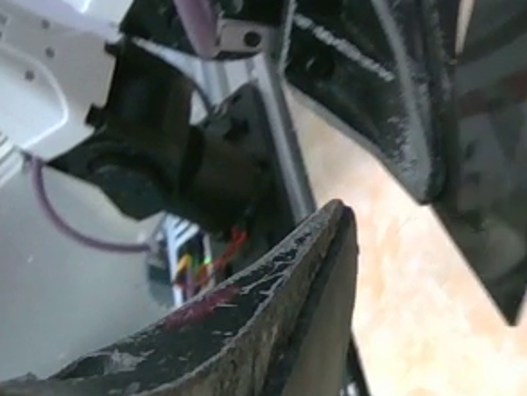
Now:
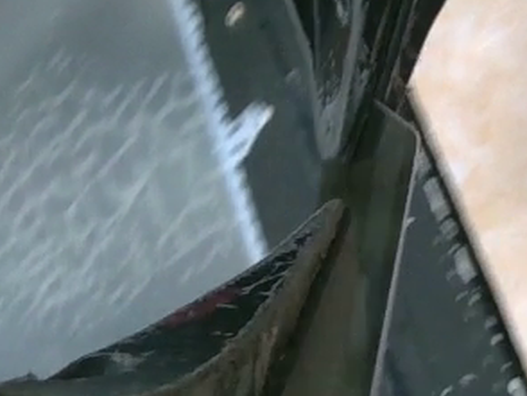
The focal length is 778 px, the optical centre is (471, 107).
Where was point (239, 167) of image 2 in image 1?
out of view
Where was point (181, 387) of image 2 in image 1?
on the gripper
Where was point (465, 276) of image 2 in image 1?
out of view
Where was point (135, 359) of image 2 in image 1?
on the gripper
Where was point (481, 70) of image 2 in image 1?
out of view
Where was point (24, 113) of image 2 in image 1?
out of view
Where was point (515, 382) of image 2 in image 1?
out of view
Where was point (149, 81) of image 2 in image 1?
out of view
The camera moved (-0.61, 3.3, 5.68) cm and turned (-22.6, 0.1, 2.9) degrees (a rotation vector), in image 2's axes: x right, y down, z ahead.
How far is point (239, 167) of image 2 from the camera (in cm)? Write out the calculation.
In image 1: out of view, so can't triangulate
Depth ≈ 44.4 cm
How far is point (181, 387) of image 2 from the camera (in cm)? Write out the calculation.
In image 1: it moves with the camera, so can't triangulate
Depth ≈ 6.3 cm
